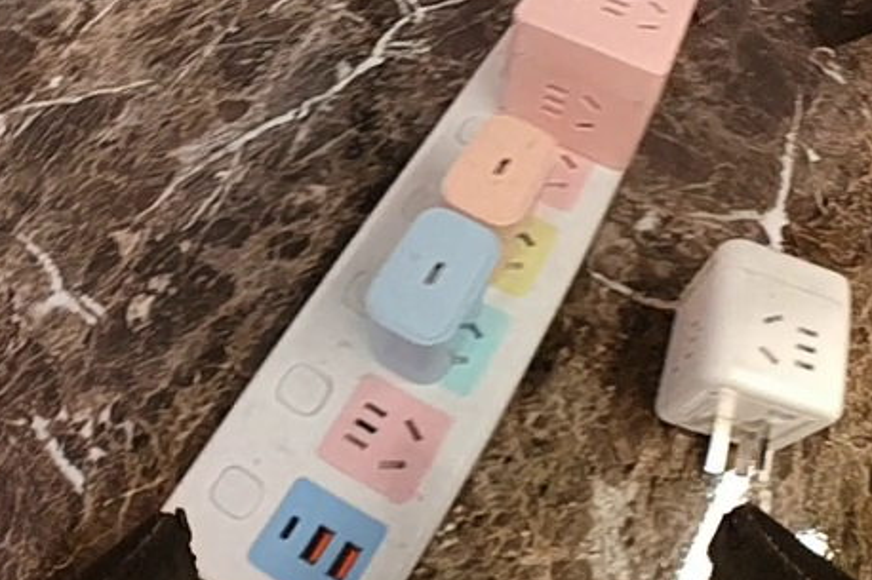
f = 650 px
Someone directly in front of the camera, looking back at it, wants to face the white cube adapter. Should they turn left or right?
left
Does the left half of the photo contain less or more of the white cube adapter than the right half?
less
Is the gripper's horizontal pixel coordinate larger or smaller than the white power strip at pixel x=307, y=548's, when x is measured from the left edge of the camera image?
larger
